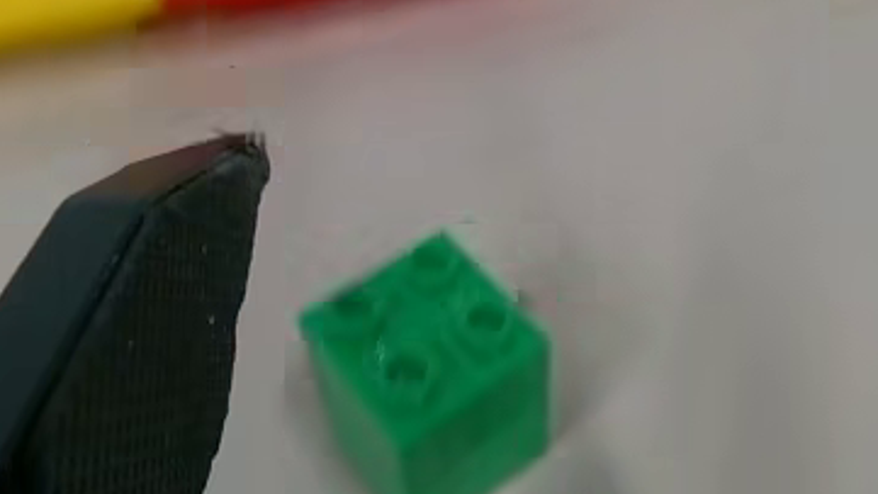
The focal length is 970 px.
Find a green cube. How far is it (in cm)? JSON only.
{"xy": [429, 361], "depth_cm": 15.7}
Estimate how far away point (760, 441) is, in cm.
18.6
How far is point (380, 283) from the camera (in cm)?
16.8
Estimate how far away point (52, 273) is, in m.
0.068
